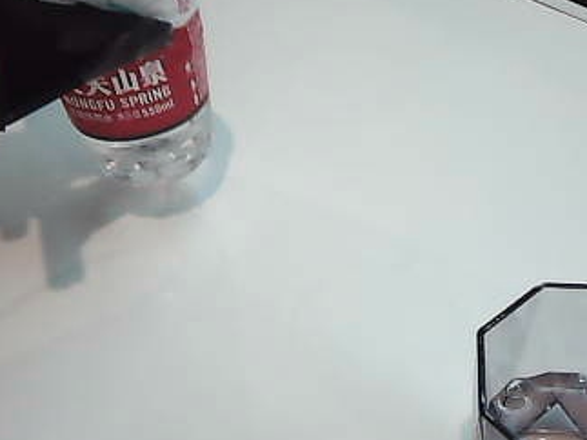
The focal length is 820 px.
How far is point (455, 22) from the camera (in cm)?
58.5
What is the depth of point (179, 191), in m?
0.480
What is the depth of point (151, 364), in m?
0.401
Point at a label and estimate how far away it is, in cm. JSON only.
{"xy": [157, 90], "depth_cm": 38.8}
